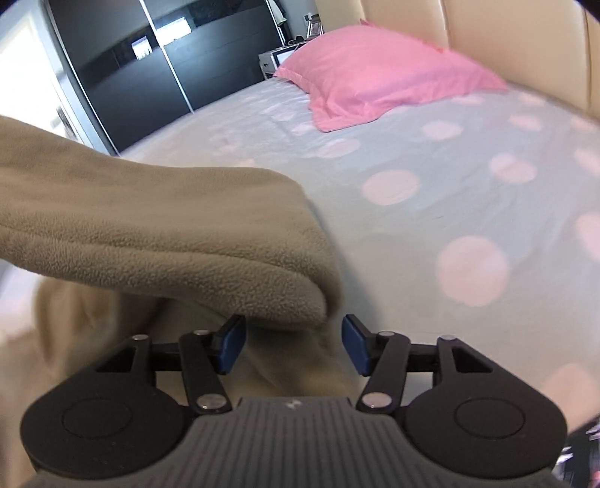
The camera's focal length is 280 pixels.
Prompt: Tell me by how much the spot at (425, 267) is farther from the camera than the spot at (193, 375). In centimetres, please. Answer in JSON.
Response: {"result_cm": 15.8}

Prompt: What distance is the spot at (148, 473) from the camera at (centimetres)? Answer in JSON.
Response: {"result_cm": 3.3}

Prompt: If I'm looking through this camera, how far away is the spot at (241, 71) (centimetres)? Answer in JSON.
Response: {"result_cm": 192.0}

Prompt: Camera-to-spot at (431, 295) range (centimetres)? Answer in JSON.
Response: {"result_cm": 20.5}

